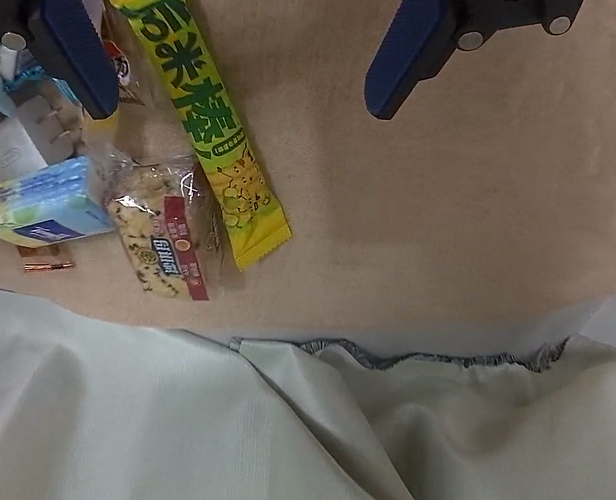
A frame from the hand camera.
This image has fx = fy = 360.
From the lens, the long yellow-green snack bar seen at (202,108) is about 132mm away.
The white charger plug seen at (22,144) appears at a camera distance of 126mm.
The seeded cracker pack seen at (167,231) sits 150mm from the camera.
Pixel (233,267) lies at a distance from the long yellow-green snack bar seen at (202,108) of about 111mm.
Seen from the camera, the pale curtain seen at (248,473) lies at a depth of 202mm.
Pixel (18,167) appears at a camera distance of 133mm.
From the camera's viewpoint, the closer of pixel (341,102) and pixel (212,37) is pixel (212,37).
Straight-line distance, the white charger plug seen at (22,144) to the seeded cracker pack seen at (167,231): 89mm.
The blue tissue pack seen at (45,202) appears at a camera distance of 126mm.
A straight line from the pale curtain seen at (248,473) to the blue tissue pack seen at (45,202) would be 204mm long.
